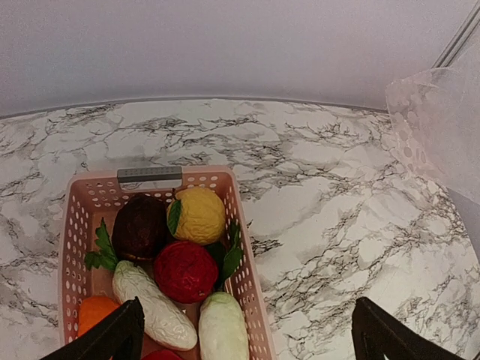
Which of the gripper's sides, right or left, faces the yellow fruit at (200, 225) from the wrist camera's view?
Left.

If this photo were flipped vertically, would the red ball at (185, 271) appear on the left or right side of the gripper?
Left.

